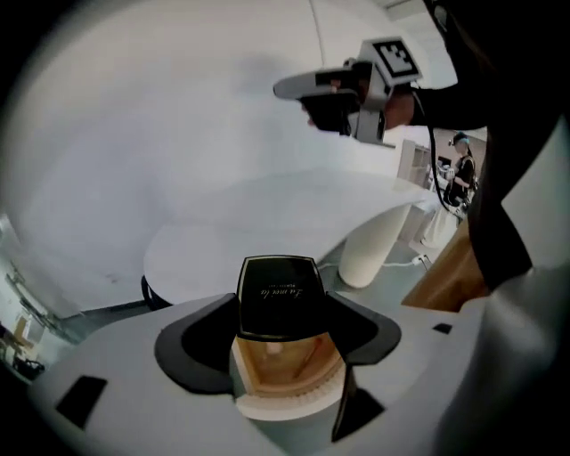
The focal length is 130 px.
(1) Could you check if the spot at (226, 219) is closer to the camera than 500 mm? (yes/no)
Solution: yes
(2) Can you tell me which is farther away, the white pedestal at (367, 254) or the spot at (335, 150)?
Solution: spot at (335, 150)
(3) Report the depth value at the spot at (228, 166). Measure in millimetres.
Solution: 600
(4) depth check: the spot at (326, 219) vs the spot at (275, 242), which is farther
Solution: spot at (326, 219)
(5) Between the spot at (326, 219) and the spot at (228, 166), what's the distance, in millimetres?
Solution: 544
